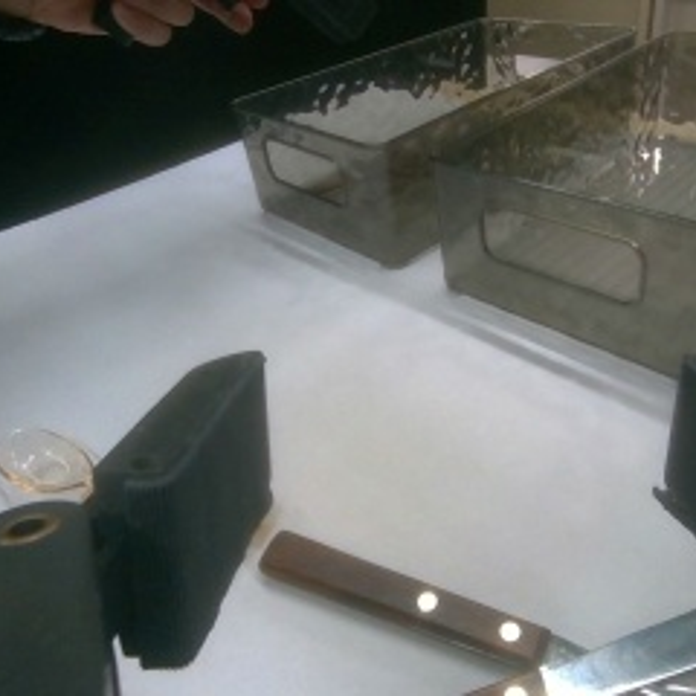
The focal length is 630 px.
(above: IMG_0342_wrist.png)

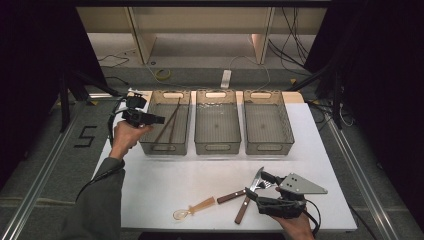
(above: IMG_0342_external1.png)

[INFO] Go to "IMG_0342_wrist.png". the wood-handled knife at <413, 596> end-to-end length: 10.2 cm
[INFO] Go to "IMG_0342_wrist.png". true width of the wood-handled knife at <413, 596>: 1.4 cm
